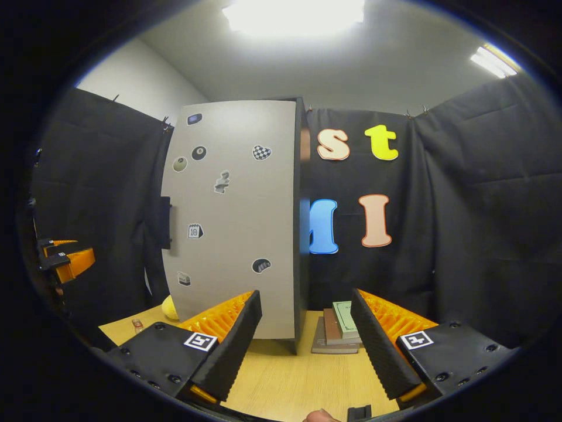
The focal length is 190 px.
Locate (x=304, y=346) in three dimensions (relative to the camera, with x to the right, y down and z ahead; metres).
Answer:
(0.061, 0.541, 0.488)

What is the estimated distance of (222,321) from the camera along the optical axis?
0.096m

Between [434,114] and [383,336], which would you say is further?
[434,114]

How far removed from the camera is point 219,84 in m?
1.756

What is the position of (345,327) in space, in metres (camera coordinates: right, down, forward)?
(0.196, 0.433, 0.470)

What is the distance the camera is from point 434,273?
2.100 ft

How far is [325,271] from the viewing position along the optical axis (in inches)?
33.54

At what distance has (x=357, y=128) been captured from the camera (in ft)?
3.035

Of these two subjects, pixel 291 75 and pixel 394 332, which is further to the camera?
pixel 291 75

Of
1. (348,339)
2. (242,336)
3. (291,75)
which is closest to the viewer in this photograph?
(242,336)

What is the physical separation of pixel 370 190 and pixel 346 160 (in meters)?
0.221

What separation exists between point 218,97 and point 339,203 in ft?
7.791

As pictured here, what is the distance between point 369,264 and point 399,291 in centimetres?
26.0

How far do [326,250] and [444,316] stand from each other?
29.57 inches

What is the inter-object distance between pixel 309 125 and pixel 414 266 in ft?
3.501

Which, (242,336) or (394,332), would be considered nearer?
(394,332)

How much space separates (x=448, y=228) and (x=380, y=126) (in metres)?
0.757

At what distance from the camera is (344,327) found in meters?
0.468

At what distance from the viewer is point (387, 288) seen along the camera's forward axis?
77.5 cm

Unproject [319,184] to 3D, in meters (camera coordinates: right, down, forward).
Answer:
(0.195, -0.154, 0.913)

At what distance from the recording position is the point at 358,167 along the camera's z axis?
35.06 inches

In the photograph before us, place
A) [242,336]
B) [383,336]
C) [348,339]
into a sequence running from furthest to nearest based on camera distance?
[348,339] → [242,336] → [383,336]

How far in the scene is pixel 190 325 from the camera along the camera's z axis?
0.276 feet
